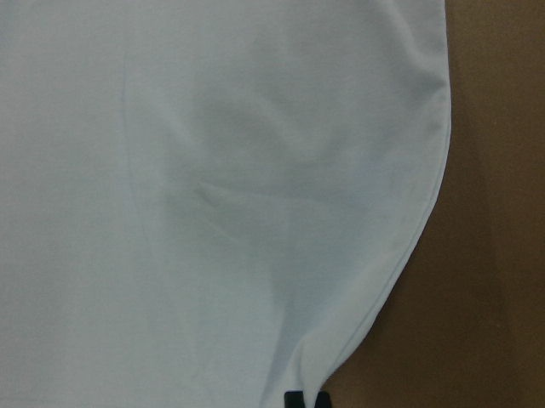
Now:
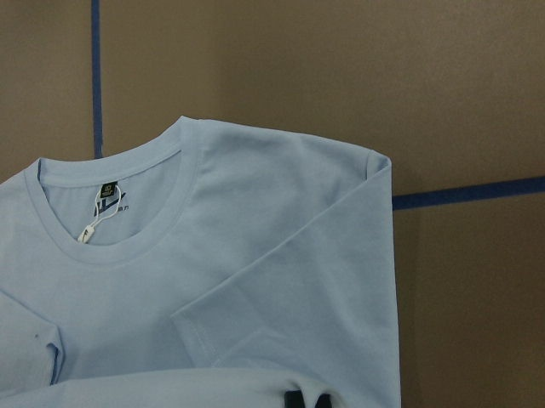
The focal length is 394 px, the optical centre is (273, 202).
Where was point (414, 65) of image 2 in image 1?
out of view
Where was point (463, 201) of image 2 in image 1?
out of view
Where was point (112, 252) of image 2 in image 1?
out of view
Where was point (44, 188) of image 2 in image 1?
out of view
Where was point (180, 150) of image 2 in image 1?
out of view
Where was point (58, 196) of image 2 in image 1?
out of view
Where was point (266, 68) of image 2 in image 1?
out of view
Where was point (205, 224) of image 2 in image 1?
out of view
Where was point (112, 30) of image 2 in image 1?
out of view
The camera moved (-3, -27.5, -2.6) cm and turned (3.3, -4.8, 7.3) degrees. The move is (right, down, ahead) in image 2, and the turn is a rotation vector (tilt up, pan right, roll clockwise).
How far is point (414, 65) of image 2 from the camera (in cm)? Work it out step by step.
Same point in image 1: out of view, so can't triangulate
Estimated depth ≈ 28.6 cm
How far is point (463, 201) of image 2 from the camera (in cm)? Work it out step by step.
Same point in image 1: out of view, so can't triangulate
Estimated depth ≈ 26.4 cm
